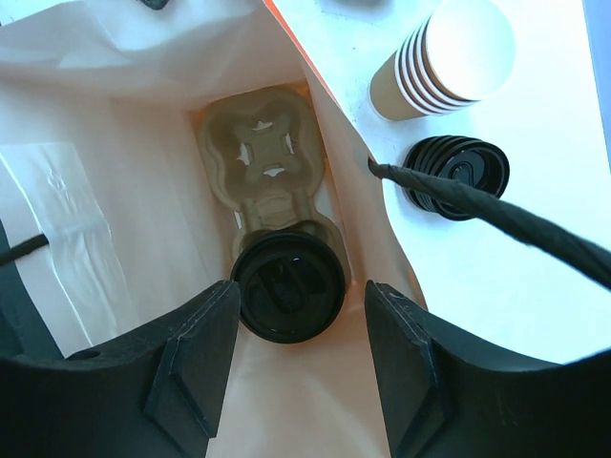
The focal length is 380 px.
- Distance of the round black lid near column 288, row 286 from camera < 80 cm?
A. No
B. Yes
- B.
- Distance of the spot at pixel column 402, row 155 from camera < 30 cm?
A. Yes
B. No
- B.
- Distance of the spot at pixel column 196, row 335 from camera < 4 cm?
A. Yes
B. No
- B.
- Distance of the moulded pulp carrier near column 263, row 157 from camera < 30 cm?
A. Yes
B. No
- B.
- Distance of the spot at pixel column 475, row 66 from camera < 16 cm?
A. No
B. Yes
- A.
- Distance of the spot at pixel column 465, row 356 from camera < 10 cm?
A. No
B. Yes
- B.
